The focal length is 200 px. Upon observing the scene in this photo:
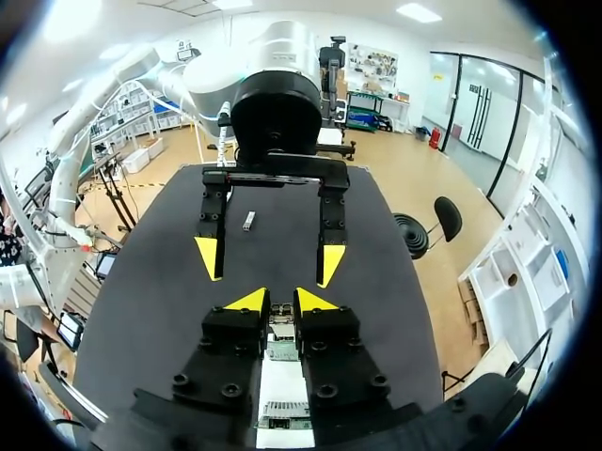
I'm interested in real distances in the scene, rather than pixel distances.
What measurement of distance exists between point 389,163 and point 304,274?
2.49 metres

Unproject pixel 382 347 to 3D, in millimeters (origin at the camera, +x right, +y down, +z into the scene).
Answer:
(148, 202, 239)

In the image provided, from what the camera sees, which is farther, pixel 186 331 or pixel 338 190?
pixel 186 331

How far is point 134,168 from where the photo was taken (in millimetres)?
2218

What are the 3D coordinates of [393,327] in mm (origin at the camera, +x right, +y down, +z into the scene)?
(175, 181, 261)

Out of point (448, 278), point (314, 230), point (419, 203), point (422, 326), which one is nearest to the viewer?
point (422, 326)

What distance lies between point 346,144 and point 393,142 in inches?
40.38

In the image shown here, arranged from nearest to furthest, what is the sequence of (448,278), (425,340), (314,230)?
(425,340)
(314,230)
(448,278)

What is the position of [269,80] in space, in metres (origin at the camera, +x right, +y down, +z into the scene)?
(-0.014, -0.105, 0.123)

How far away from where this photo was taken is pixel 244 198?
506 mm

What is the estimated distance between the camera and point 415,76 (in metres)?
2.68

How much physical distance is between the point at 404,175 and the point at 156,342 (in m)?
2.59

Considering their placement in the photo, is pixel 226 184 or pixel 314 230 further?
pixel 314 230

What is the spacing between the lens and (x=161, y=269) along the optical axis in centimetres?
33.8

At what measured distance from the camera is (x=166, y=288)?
1.006ft

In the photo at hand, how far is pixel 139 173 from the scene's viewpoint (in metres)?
2.23

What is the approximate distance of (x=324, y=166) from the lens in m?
0.18

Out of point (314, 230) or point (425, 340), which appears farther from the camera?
point (314, 230)

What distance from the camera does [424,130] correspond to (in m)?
3.17

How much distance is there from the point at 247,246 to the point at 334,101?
2176mm

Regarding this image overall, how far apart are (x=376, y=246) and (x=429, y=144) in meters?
4.15

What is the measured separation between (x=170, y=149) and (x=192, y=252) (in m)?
3.16

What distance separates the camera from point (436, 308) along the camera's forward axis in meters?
0.92
